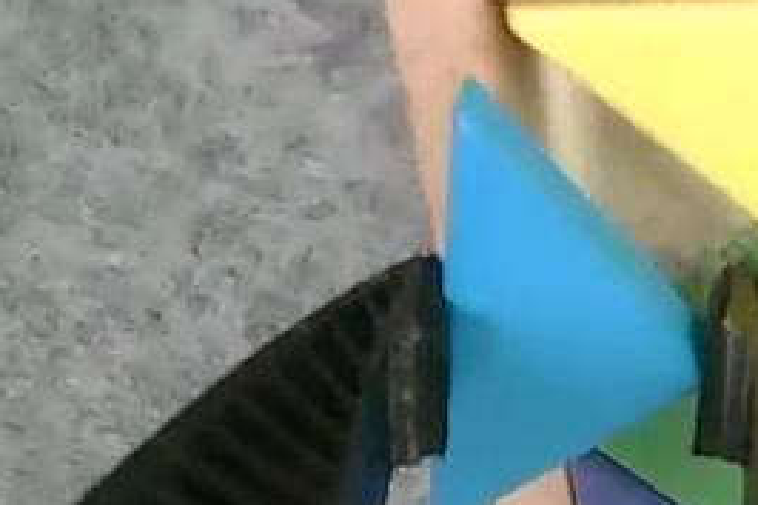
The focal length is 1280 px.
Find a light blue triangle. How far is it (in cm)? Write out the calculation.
Pixel: (574, 338)
Edges: (448, 303), (692, 318)
Size in pixels = √((692 − 448)² + (318 − 303)²) = 244 px
True size ≈ 2.4 cm
Depth = focal length × true size ÷ size in pixels = 1280 × 2.4 ÷ 244 = 12.6 cm
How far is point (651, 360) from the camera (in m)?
0.125
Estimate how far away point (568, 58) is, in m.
0.126
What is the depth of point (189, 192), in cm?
15.6
